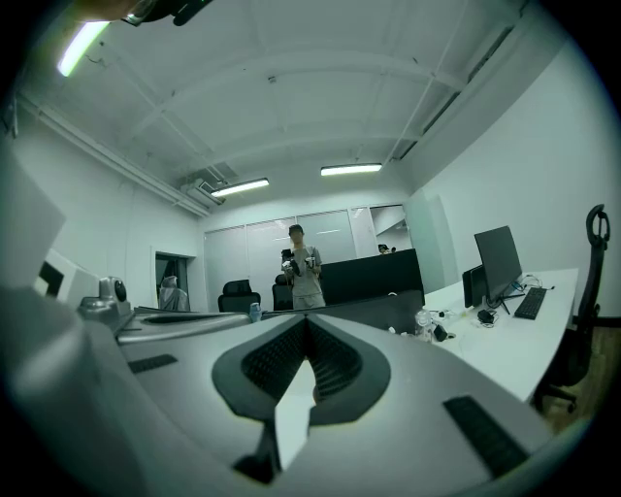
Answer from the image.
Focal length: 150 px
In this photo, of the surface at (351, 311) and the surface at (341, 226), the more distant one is the surface at (341, 226).
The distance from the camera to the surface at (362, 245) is 10 feet.
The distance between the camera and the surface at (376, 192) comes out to 10 feet.
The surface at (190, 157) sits 7 feet from the camera.
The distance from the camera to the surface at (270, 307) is 9 feet.
